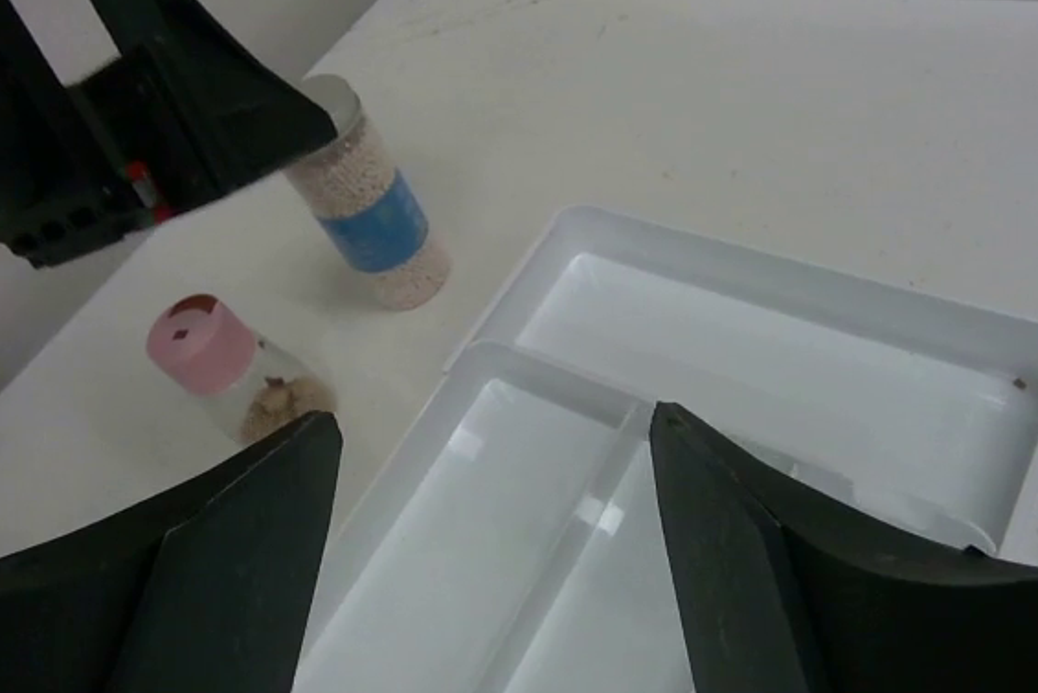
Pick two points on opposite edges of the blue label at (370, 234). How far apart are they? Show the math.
Real size ≈ 5.6 cm
Edge pixels: (341, 253), (418, 205)
Apparent size = √((418 − 341)² + (253 − 205)²) = 91 px
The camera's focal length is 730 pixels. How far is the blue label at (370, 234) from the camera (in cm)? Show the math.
Distance from the camera = focal length × real size ÷ apparent size = 730 × 5.6 ÷ 91 = 44.9 cm
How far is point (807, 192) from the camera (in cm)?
44.3
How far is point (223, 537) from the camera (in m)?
0.091
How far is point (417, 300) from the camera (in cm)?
48.6
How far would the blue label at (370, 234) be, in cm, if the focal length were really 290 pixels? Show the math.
Distance from the camera = focal length × real size ÷ apparent size = 290 × 5.6 ÷ 91 = 17.8 cm
